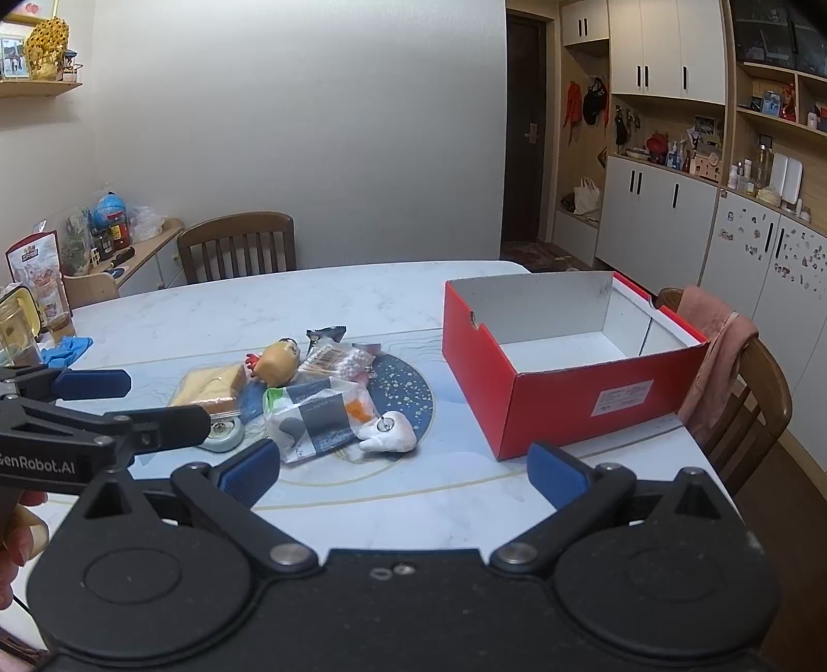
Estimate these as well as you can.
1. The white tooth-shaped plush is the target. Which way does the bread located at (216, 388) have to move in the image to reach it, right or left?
right
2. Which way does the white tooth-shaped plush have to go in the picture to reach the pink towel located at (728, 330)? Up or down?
up
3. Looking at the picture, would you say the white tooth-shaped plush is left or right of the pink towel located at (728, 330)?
left
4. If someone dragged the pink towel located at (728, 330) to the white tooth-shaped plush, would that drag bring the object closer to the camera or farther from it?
closer
